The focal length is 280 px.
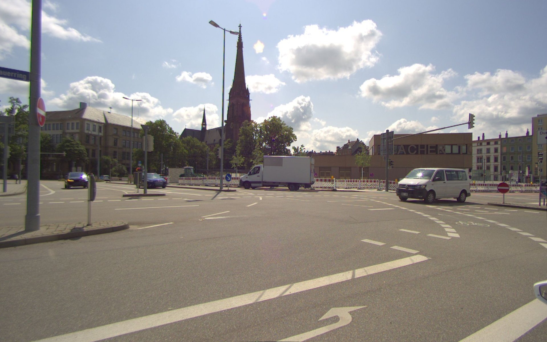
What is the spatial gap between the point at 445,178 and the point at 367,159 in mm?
26367

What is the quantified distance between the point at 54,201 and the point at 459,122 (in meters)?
26.9

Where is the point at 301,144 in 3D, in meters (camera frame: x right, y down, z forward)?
(3.51, -3.75, 37.57)

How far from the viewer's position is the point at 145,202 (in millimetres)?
11447

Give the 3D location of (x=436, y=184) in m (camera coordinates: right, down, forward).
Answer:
(8.99, 0.60, 15.73)

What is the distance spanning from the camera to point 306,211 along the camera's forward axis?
1013 centimetres

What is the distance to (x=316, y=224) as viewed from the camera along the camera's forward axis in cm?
782

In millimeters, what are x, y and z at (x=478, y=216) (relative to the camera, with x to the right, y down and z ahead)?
(7239, 1495, 10014)

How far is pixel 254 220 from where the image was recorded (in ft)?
26.8

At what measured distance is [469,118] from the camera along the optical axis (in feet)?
73.1

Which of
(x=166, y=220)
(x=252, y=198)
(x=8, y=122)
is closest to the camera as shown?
(x=166, y=220)

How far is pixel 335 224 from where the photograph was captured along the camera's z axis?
7833 millimetres

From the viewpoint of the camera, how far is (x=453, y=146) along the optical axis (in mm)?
39694

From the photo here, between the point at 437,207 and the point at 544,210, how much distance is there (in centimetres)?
453

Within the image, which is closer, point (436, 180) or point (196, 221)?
point (196, 221)

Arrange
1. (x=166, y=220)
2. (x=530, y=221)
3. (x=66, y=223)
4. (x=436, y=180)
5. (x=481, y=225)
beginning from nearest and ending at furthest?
1. (x=66, y=223)
2. (x=166, y=220)
3. (x=481, y=225)
4. (x=530, y=221)
5. (x=436, y=180)

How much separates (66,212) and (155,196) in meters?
5.41

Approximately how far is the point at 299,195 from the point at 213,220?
9.76 metres

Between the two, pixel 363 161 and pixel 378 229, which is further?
pixel 363 161

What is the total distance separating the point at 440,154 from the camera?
39.8 metres

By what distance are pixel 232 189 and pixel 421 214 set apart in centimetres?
1318

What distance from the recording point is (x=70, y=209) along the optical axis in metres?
9.31

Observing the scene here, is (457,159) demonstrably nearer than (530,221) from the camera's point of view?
No
